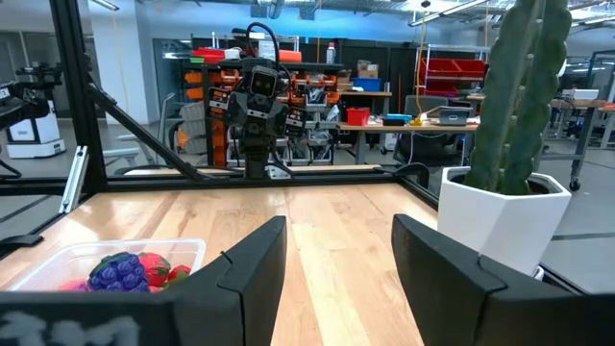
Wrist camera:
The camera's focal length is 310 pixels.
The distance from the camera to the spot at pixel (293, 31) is 4.92 m.
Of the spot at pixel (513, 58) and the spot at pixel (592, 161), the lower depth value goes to the spot at pixel (513, 58).
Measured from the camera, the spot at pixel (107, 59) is 4.65 m away.
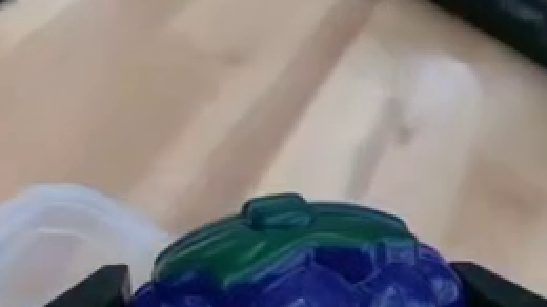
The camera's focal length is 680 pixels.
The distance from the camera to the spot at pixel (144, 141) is 0.32 m.
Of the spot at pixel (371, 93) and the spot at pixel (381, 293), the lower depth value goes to the spot at pixel (381, 293).
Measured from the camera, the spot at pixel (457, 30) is 0.49 m away.
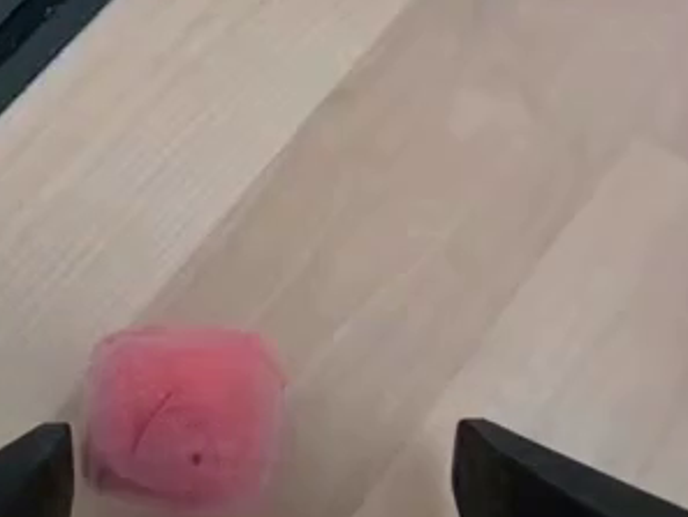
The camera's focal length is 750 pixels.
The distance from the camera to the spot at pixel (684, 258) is 0.14 m.
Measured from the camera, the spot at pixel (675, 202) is 0.14 m away.
